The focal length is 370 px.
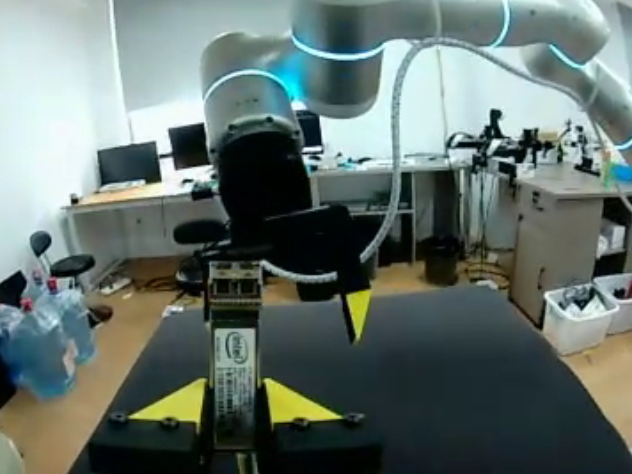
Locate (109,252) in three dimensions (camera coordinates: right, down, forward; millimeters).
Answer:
(-1831, 142, 2967)

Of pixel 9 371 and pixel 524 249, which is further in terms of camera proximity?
pixel 524 249

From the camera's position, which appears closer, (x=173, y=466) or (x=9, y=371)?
(x=173, y=466)

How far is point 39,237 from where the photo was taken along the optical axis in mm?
1918

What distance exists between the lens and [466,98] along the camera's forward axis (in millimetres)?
2819

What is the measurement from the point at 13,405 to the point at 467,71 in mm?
3862

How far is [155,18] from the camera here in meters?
2.61

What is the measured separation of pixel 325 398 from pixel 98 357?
1.82 meters

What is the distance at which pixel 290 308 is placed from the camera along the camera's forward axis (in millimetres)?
721

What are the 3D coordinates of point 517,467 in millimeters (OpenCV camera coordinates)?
(243, 247, 316)

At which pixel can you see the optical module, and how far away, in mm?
(233, 343), 98 mm

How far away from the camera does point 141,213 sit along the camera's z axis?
3.10 metres

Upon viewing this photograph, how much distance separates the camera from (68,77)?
239.5 cm

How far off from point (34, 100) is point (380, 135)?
2.70m

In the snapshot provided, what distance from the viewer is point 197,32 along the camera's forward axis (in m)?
2.67

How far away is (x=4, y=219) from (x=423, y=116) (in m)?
3.18

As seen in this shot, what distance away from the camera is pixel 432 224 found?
2945 millimetres

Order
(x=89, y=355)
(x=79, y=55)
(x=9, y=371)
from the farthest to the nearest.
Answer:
(x=79, y=55) → (x=89, y=355) → (x=9, y=371)
